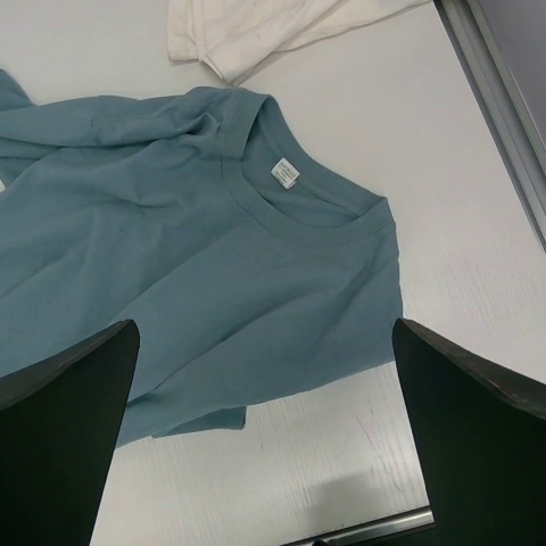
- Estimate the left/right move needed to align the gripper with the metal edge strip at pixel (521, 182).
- Right 248 mm
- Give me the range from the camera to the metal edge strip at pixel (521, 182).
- About 427 mm
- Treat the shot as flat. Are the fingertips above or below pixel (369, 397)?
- Above
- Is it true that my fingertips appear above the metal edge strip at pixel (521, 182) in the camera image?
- No
